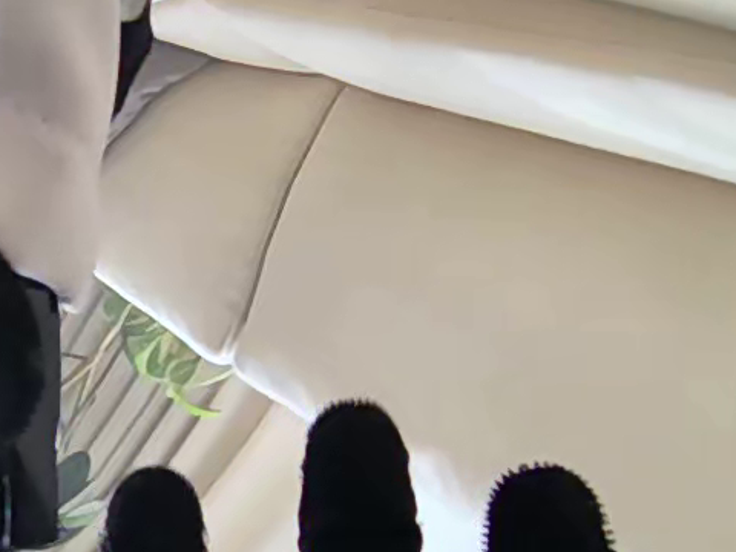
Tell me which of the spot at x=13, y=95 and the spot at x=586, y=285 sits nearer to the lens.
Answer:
the spot at x=13, y=95
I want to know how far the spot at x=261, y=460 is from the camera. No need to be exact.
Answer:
approx. 502 mm
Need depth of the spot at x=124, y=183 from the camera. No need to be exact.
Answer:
approx. 661 mm
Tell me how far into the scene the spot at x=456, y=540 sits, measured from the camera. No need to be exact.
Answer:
approx. 436 mm
